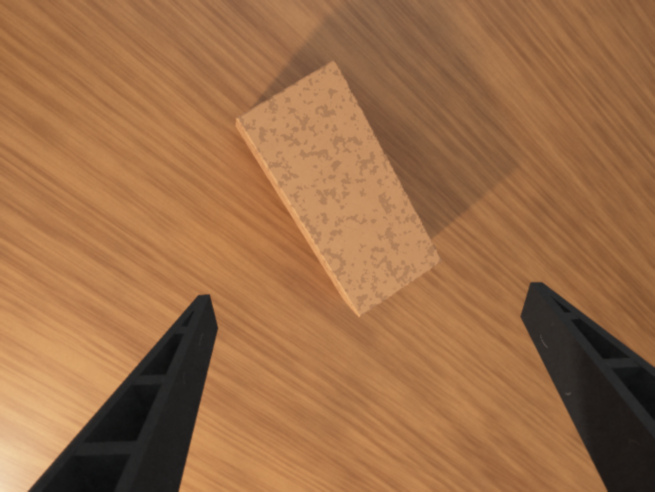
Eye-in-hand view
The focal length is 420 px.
the box at <339, 188> ahead of fingertips along the tool axis	0.105m
the point at <639, 54> ahead of fingertips along the tool axis	0.210m
the point at <287, 102> ahead of fingertips along the tool axis	0.117m
the point at <114, 272> ahead of fingertips along the tool axis	0.095m
left/right shift for the box at <339, 188>	Left 0.004m
the point at <114, 272> lateral side vs the fingertips	Left
